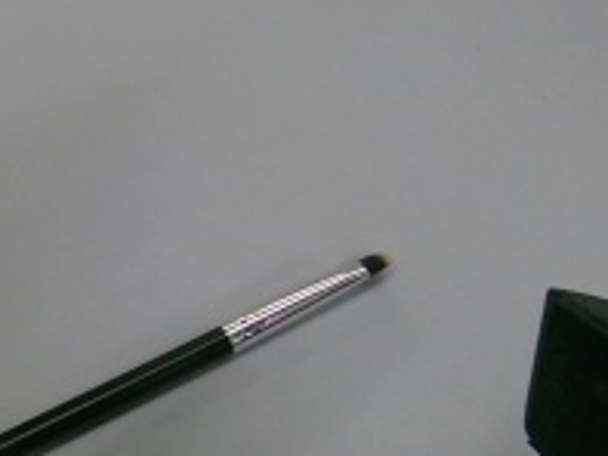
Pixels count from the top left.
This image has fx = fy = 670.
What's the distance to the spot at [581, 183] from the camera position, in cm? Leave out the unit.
21.2
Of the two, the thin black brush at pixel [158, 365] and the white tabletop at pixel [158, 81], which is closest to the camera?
thin black brush
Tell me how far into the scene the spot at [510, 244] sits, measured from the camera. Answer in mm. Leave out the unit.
197
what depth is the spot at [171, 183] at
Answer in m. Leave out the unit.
0.193
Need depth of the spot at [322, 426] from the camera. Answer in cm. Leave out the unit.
16.1
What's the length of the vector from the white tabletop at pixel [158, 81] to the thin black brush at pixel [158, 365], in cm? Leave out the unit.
9.7
